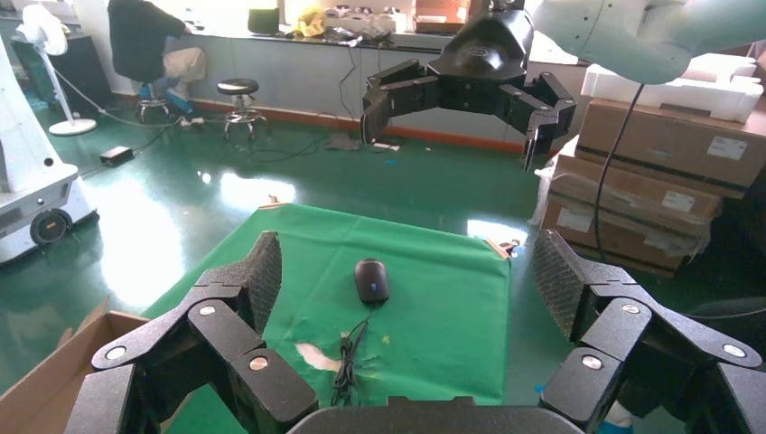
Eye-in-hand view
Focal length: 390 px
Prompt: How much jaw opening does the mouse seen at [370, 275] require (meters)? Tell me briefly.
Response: Measured across, the mouse seen at [370, 275] comes to 0.054 m.

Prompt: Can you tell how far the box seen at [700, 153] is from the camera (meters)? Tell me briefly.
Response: The box seen at [700, 153] has a depth from the camera of 1.370 m.

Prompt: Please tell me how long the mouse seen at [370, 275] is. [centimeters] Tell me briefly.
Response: Taking its longest dimension, the mouse seen at [370, 275] measures about 7.7 cm.

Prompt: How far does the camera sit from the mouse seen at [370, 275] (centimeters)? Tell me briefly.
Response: Relative to the camera, the mouse seen at [370, 275] sits at a depth of 66.9 cm.

